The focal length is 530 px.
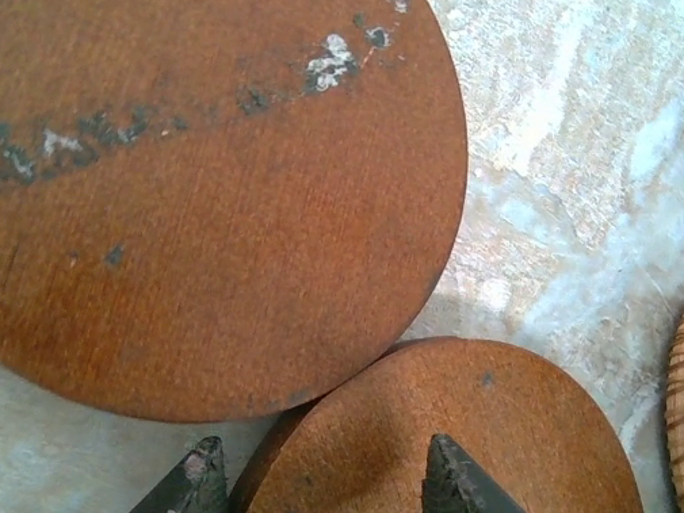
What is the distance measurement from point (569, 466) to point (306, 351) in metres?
0.071

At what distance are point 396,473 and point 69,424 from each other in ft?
0.195

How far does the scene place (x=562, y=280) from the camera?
0.143 meters

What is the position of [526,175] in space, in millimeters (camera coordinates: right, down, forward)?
(48, -21, 142)

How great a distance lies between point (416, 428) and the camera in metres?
0.103

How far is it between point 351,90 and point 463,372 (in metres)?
0.061

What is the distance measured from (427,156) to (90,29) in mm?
66

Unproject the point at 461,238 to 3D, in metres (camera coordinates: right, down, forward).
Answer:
(0.028, -0.004, 0.129)

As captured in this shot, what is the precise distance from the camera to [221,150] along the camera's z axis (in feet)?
0.302

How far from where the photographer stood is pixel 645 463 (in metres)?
0.149

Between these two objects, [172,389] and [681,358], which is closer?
[172,389]

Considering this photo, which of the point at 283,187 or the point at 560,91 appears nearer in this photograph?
the point at 283,187

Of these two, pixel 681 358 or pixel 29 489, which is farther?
pixel 681 358

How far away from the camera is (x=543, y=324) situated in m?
0.138

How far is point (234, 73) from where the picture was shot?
0.095 metres

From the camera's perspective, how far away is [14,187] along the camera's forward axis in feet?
0.253

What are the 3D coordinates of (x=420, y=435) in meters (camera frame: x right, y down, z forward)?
(0.015, 0.035, 0.103)

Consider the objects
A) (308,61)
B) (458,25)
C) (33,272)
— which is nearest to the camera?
(33,272)

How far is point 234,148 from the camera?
0.093 meters

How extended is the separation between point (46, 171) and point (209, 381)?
41mm

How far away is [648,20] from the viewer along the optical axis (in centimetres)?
17.4

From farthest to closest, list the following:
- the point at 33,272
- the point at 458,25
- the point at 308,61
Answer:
the point at 458,25, the point at 308,61, the point at 33,272

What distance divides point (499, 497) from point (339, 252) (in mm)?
50
